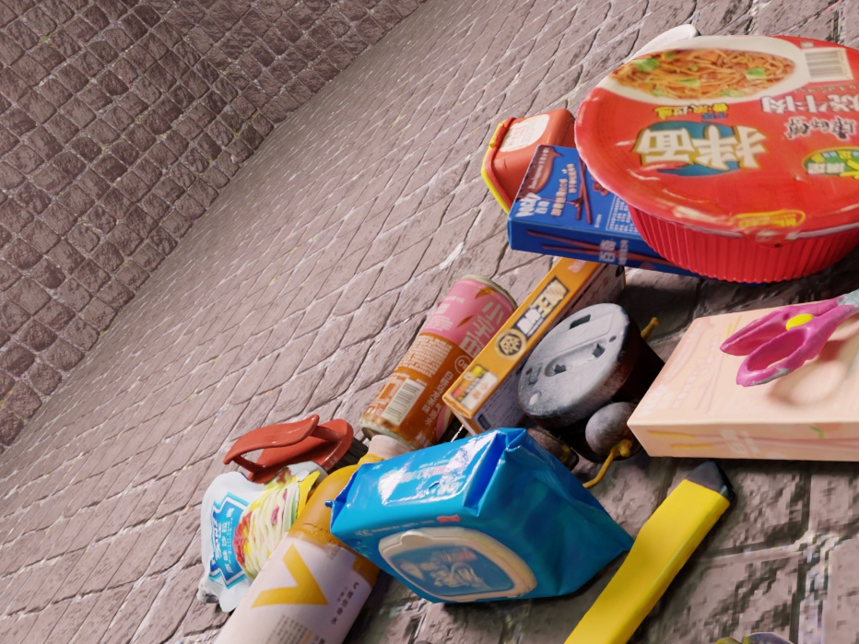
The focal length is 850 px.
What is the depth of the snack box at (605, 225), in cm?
52.5
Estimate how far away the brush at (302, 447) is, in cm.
71.0
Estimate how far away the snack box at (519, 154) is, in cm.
79.2
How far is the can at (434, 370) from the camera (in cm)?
64.7
